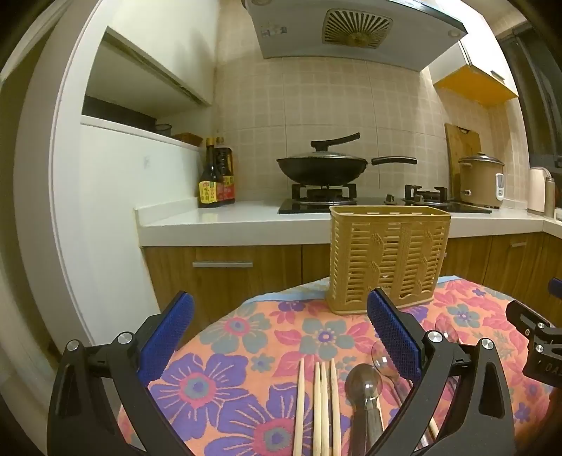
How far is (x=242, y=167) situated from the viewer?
0.985m

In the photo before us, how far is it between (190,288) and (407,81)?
137.9 centimetres

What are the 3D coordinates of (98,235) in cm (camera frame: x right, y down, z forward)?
(-37.0, 0.6, 32.3)

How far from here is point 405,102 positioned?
848mm

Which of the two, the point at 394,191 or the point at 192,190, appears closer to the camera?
the point at 192,190

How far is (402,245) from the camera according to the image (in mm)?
254

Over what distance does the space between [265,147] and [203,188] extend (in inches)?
14.99

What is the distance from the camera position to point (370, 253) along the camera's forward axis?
0.855 ft

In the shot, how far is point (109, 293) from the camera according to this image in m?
0.340

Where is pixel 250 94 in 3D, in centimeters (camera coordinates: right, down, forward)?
(-14.8, -68.0, 89.9)

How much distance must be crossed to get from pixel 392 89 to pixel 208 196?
1.062 m

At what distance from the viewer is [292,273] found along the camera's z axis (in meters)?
0.467

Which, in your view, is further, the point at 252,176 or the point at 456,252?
the point at 252,176

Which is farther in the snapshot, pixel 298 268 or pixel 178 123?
pixel 178 123

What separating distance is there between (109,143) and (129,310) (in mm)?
387

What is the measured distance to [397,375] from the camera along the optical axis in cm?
16.3

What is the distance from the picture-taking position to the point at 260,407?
5.83 inches
